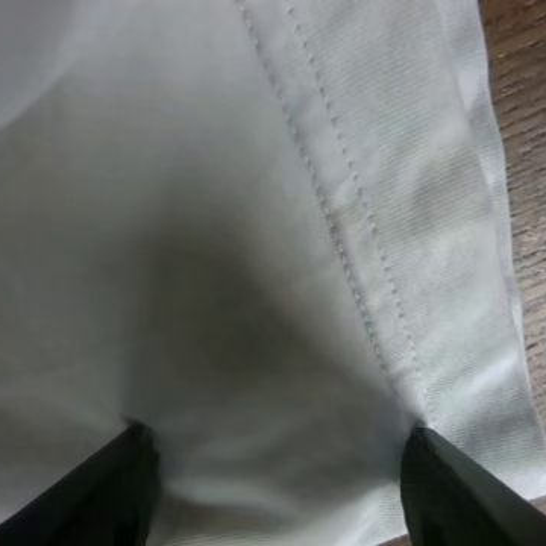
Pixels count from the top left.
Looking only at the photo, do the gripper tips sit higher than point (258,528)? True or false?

True

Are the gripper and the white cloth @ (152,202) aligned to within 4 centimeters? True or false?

False

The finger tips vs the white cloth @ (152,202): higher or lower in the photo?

Lower

